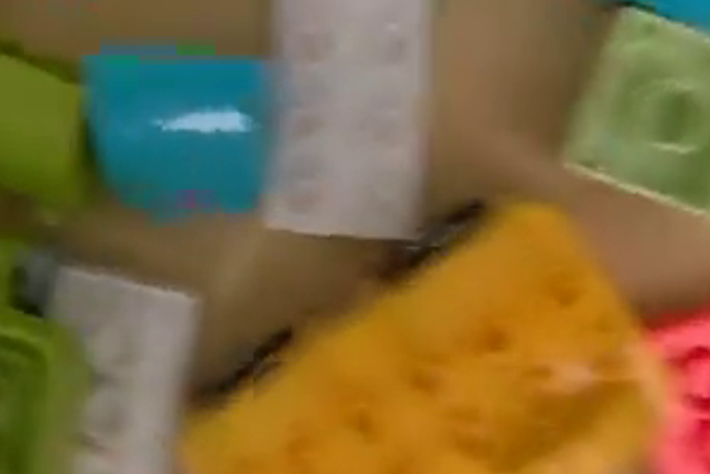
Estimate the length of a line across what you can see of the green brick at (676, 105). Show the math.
True size ≈ 3.2 cm
Edge pixels: (640, 193), (706, 33)
Size in the image = √((706 − 640)² + (193 − 33)²) = 173 px
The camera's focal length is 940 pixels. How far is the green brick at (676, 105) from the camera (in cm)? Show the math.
Depth = focal length × true size / size in the image = 940 × 3.2 / 173 = 17.4 cm
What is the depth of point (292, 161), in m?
0.201
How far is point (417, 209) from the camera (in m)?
0.205
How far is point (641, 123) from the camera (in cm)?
18.2
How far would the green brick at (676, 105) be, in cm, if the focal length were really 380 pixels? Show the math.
Depth = focal length × true size / size in the image = 380 × 3.2 / 173 = 7.0 cm
